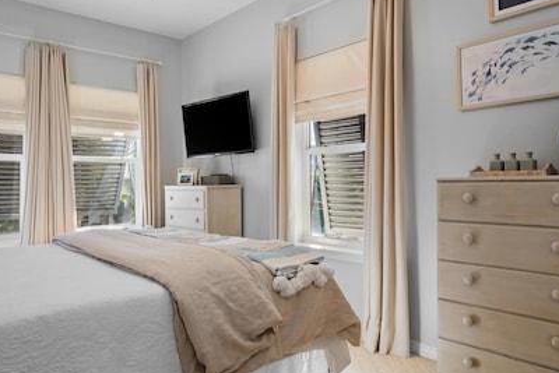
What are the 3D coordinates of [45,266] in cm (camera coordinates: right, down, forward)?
(-108, 37, 187)

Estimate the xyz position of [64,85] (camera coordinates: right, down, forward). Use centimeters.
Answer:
(-205, -96, 389)

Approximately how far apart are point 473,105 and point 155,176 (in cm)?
320

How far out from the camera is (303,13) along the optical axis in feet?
11.5

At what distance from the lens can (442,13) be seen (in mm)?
2708

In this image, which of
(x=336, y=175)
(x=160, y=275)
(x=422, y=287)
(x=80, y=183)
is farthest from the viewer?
(x=80, y=183)

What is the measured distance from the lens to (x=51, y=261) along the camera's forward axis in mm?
1976

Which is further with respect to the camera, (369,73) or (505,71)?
(369,73)

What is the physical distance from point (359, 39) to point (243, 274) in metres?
2.12

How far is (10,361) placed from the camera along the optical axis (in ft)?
3.62

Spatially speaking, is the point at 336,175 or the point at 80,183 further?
the point at 80,183

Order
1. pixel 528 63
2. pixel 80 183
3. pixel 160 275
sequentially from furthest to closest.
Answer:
pixel 80 183 > pixel 528 63 > pixel 160 275

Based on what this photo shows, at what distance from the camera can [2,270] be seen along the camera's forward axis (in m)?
1.76

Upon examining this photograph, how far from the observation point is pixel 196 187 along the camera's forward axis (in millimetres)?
3912

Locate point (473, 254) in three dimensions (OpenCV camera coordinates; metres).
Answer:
(0.92, 0.33, 2.16)

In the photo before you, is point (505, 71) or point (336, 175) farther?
point (336, 175)

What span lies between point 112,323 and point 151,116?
3541mm

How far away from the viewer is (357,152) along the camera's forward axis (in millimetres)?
3348

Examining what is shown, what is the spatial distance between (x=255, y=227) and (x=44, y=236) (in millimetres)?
1930

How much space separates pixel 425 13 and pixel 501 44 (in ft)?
1.76

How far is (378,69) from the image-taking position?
2900mm

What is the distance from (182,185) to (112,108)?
1.11 metres

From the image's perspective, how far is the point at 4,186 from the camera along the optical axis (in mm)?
3706
